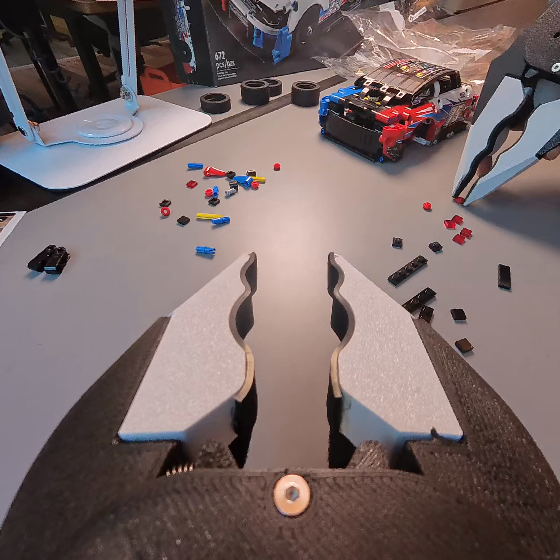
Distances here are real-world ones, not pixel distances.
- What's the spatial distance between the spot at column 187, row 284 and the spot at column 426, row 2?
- 72.6 centimetres
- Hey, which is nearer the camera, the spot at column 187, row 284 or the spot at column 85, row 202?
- the spot at column 187, row 284
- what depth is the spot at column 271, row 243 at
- 26.0 centimetres
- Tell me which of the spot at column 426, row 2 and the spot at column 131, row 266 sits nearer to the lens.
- the spot at column 131, row 266
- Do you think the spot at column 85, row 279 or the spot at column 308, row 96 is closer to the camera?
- the spot at column 85, row 279
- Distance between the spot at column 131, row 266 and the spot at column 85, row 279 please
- 3.2 centimetres
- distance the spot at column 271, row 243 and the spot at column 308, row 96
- 31.3 centimetres
